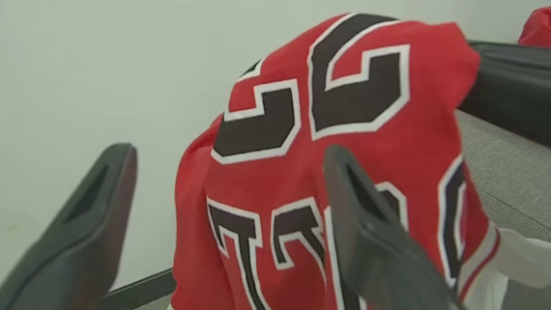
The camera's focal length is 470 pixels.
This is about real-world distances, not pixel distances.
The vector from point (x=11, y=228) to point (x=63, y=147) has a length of 12.8 cm.
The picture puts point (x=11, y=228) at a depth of 57.0 cm.
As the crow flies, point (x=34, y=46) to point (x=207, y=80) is 23.1 cm.
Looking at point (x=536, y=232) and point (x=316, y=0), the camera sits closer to point (x=536, y=232).
